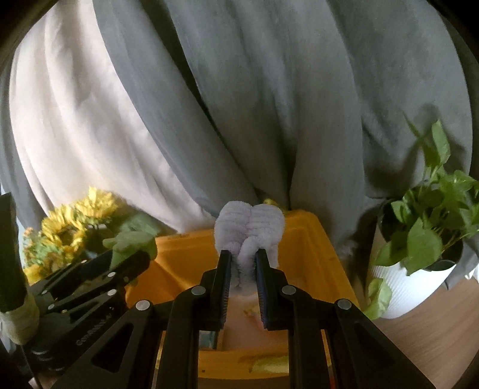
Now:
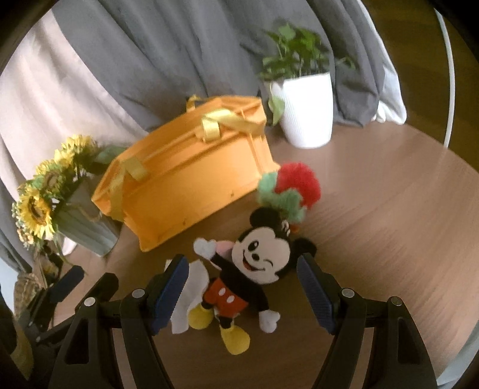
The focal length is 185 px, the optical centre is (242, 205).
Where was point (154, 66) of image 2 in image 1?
[213, 128]
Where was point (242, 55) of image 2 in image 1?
[361, 154]
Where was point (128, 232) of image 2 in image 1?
hidden
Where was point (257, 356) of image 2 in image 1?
out of view
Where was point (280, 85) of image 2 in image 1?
[401, 272]
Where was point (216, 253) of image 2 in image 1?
out of view
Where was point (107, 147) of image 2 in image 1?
[135, 217]
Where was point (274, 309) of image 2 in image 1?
out of view
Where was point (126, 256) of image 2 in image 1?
hidden
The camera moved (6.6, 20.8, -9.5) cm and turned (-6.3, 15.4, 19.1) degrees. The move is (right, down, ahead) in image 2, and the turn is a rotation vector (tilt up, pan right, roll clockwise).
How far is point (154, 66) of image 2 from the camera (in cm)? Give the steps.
Match in image 1: (213, 128)
Lens distortion: too large to triangulate
Depth by eye ≈ 27.9 cm
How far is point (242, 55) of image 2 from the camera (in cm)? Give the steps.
Match in image 1: (361, 154)
Lens distortion: too large to triangulate
Depth by eye ≈ 30.9 cm
